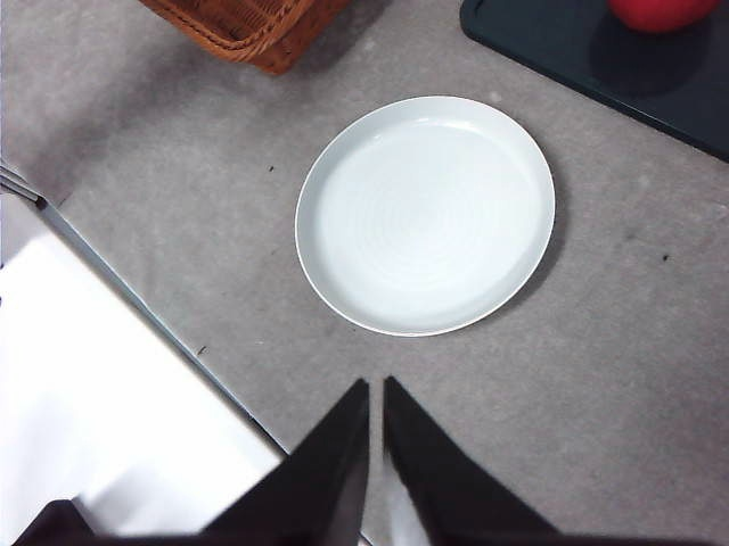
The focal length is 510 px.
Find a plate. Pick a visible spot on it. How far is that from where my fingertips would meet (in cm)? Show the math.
Where the fingertips would meet: at (377, 394), depth ≈ 12.3 cm
Plate: at (425, 214), depth ≈ 37.5 cm
Ahead = object depth - fingertip depth = 37.5 - 12.3 = 25.2 cm
Right of the fingertips ≈ 3.7 cm
Down from the fingertips ≈ -7.2 cm
Total distance = sqrt(ahead^2 + right^2 + down^2) = sqrt(25.2^2 + 3.7^2 + (-7.2)^2) = 26.5 cm
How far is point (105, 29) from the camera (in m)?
0.549
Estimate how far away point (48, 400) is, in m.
0.416
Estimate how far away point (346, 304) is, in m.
0.362
